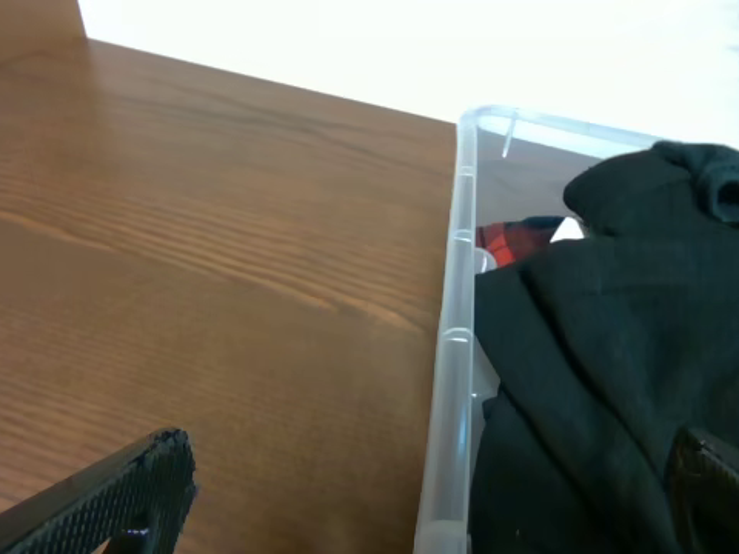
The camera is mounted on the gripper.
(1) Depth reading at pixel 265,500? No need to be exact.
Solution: Approximately 24 centimetres.
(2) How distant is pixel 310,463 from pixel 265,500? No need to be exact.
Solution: approx 3 centimetres
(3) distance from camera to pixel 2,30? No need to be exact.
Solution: Its depth is about 57 centimetres.
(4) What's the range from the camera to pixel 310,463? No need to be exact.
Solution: Approximately 25 centimetres.
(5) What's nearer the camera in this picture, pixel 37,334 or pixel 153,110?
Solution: That would be pixel 37,334.
